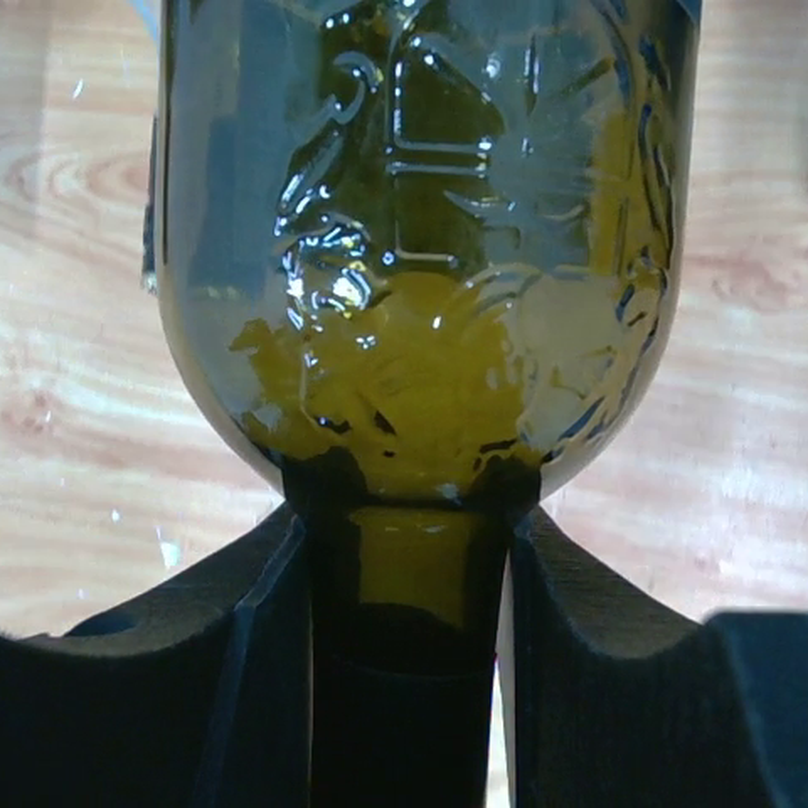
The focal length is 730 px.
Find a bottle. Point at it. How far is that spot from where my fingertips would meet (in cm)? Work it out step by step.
Where the fingertips would meet: at (417, 495), depth ≈ 14.9 cm
Bottle: at (419, 150), depth ≈ 9.2 cm
Ahead = object depth − fingertip depth = 9.2 − 14.9 = -5.7 cm
Right of the fingertips ≈ 0.3 cm
Down from the fingertips ≈ -5.1 cm
Distance = √(ahead² + right² + down²) = √((-5.7)² + 0.3² + (-5.1)²) = 7.7 cm
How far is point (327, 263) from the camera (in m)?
0.096
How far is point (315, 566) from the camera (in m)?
0.113
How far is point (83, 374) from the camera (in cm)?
30.1
